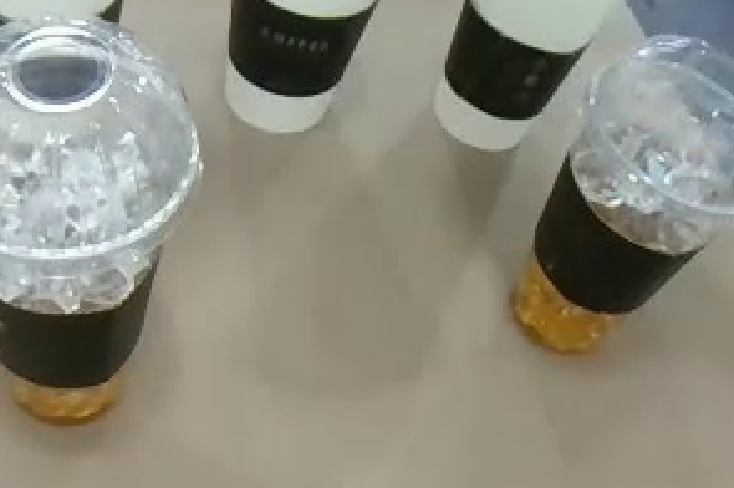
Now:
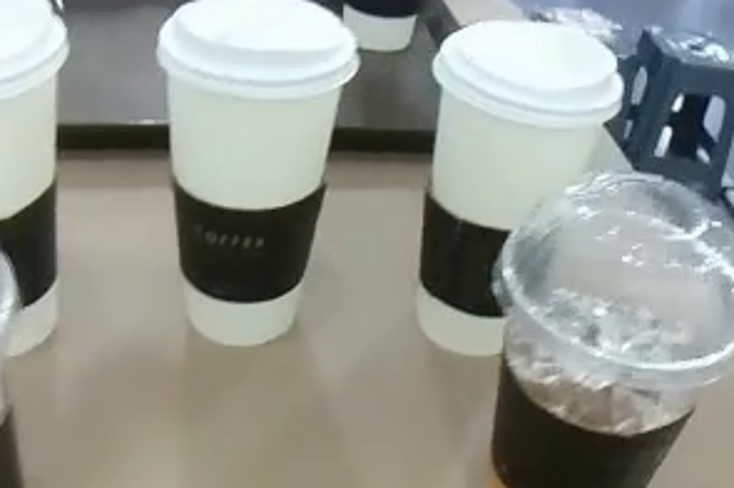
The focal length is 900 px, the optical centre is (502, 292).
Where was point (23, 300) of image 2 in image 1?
hidden
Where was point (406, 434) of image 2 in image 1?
[435, 221]
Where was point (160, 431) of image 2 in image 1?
[218, 218]
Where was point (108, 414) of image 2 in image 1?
hidden
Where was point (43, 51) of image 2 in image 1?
out of view
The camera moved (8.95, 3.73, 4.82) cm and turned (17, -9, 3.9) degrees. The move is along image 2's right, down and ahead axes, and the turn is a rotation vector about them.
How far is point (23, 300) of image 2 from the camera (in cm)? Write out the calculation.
Match in image 1: hidden, so can't triangulate
Estimated depth: about 39.7 cm
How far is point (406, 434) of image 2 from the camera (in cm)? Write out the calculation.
Match in image 1: (435, 221)
Lens distortion: small
Without the rotation = (435, 221) rotated by (-17, 9, -3.9) degrees = (582, 492)
Parallax in x = 582 - 406 = 176 px
Pixels from centre = 582 - 502 = 80 px
Depth = (focal length * move right - pixels from centre * move ahead) / parallax = (900 * 8.95 - 80 * 4.82) / 176 = (8055 - 385.6) / 176 = 7669.4 / 176 = 43.6 cm
